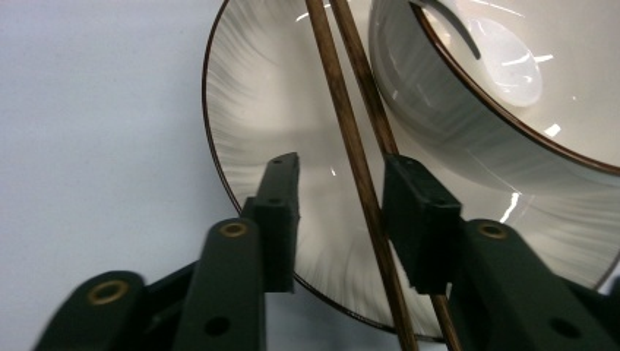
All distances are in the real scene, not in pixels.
> Determine the distance from the point at column 46, row 41 to the point at column 315, row 252. Tell me briefly.
15.0 centimetres or so.
> Estimate how far from the lens the point at column 51, row 302 is. Tell me briefly.
Its depth is about 11.4 centimetres.
> Say the depth of the point at column 515, row 180. Tell me briefly.
About 9.4 centimetres.
> Let me know the depth of the point at column 315, row 252. Tell me briefly.
Estimated at 12.1 centimetres.
> which one is more distant the point at column 31, row 258 or the point at column 244, row 256
Tell me briefly.
My answer is the point at column 31, row 258.
> how far away is the point at column 46, row 41 from the camera in this shot
Tell me briefly.
Roughly 14.0 centimetres.
